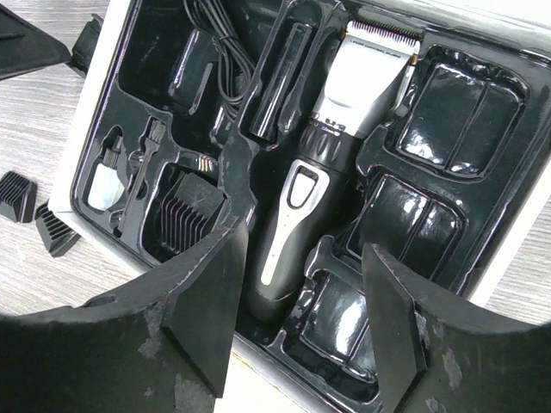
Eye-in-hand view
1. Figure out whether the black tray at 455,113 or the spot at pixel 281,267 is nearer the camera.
the black tray at 455,113
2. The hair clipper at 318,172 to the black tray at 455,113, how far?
73 mm
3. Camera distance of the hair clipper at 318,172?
196 mm
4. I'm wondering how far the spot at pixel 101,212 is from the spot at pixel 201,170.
84 mm
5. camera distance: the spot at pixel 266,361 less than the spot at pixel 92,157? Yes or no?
yes
